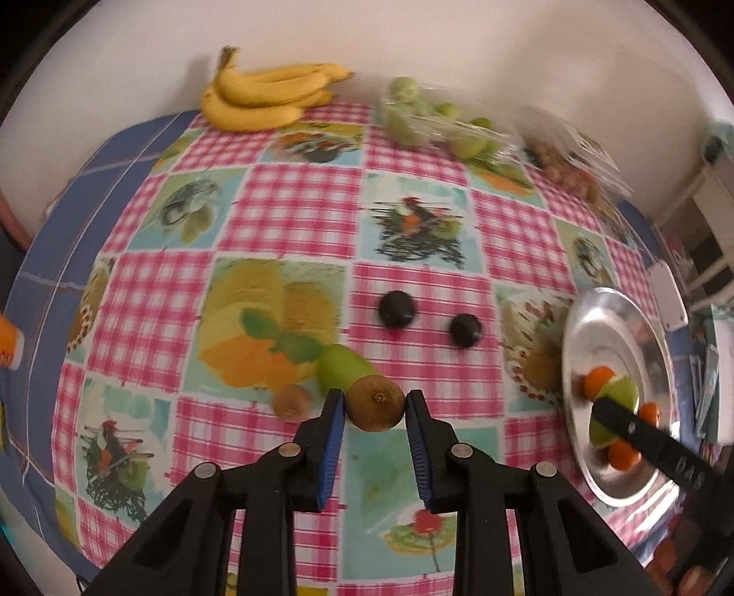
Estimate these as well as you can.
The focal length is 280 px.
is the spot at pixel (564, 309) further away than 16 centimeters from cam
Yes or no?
Yes.
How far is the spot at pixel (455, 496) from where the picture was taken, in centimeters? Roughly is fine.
6 centimeters.
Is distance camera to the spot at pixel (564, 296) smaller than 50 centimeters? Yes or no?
Yes.
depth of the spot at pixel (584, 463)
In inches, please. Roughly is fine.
6 inches.
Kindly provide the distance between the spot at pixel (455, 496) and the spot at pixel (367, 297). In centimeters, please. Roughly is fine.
17 centimeters.
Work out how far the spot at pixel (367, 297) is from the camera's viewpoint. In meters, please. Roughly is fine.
0.21 meters.
